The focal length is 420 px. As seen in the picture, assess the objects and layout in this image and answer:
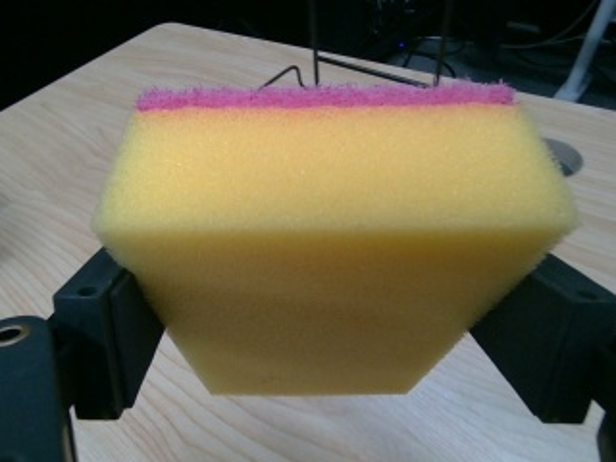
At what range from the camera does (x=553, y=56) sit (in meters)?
1.66

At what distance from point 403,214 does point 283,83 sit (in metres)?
0.44

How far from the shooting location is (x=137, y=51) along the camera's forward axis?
1.845ft

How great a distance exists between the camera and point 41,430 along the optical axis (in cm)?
4.6

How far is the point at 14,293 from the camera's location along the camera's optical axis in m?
0.29

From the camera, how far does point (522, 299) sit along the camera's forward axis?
78mm

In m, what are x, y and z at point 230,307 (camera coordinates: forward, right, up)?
(0.074, -0.014, -0.014)

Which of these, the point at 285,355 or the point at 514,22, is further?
the point at 514,22

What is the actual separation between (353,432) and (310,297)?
16.9cm

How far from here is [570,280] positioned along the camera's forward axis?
7.3cm

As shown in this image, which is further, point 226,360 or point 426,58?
point 426,58

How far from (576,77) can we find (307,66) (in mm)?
1276

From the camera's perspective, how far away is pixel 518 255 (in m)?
0.06

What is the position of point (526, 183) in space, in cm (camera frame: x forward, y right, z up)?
(5.5, 2.8, 0.6)

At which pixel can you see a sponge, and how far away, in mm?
(335, 239), 55 mm

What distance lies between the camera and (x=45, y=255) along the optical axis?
0.32 metres

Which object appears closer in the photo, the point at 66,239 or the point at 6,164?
the point at 66,239

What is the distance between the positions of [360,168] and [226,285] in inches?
1.12
